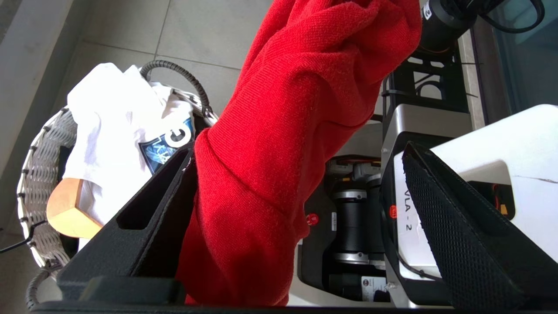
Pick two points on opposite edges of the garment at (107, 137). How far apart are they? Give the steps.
True size: about 21.9 cm
Edge pixels: (68, 177), (161, 85)
Size in pixels = sqrt((161 - 68)^2 + (177 - 85)^2) = 131 px
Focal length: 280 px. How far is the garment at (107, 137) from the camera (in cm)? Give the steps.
Distance from the camera = focal length * true size / size in pixels = 280 * 21.9 / 131 = 46.8 cm
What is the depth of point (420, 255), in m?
0.386
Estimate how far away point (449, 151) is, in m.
0.349
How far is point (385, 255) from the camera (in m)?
0.466
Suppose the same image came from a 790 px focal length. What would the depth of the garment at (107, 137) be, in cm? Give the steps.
Distance from the camera = focal length * true size / size in pixels = 790 * 21.9 / 131 = 132.1 cm
